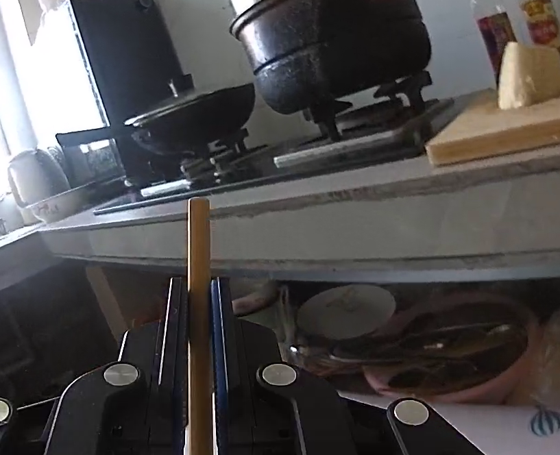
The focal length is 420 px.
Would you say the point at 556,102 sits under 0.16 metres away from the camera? no
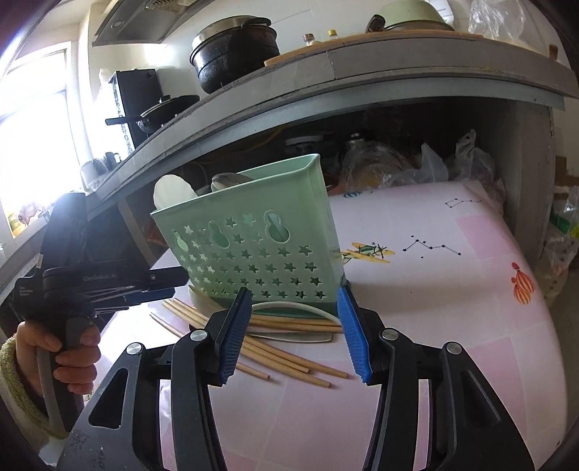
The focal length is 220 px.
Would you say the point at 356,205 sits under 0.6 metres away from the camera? yes
